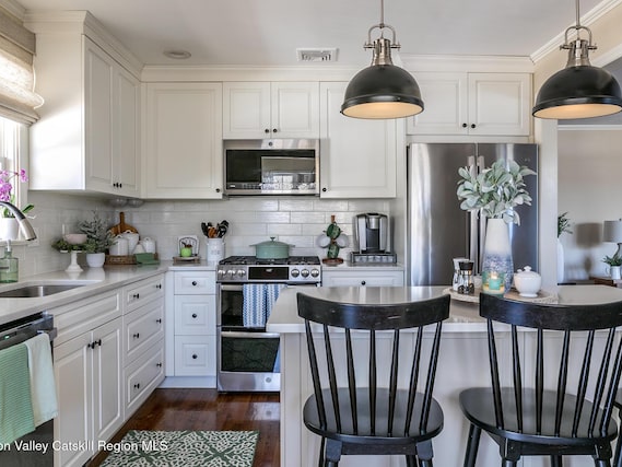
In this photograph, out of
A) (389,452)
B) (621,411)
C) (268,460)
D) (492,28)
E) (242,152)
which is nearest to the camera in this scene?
(389,452)

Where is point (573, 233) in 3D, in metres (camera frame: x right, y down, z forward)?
(3.25, 0.00, 5.21)

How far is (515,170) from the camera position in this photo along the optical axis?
5.88ft

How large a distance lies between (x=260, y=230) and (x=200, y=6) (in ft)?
6.03

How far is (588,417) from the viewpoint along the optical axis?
129cm

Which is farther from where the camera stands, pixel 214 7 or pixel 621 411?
pixel 214 7

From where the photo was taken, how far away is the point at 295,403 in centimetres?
162

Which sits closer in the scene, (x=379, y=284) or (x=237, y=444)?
(x=237, y=444)

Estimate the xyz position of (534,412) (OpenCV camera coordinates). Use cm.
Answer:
(69, 56, 131)

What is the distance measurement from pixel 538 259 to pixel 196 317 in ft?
8.48

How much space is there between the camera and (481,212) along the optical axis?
1.88 meters

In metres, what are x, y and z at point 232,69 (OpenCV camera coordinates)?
(-0.63, -1.31, 3.38)

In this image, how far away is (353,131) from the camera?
11.1ft

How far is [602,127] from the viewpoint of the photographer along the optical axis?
17.1 feet

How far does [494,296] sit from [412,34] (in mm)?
2244

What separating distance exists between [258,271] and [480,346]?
183 cm

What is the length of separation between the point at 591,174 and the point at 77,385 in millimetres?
5825

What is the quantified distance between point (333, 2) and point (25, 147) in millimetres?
2002

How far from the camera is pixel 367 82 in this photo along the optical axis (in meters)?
1.65

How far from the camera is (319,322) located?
1193 millimetres

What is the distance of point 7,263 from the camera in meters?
2.20

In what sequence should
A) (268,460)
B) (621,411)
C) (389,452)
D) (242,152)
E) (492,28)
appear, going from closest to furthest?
(389,452)
(621,411)
(268,460)
(492,28)
(242,152)
